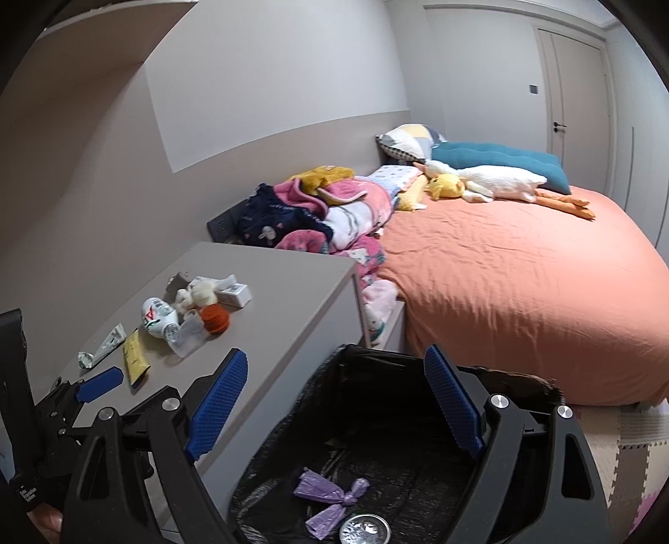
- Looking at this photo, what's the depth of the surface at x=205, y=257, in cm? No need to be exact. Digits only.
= 57
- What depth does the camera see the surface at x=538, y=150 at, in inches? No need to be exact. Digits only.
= 70
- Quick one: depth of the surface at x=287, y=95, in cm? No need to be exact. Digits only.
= 82
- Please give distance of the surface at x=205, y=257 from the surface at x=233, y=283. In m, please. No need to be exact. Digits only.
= 0.25
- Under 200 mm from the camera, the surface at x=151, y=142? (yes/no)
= no
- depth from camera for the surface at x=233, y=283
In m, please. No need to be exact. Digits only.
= 0.39
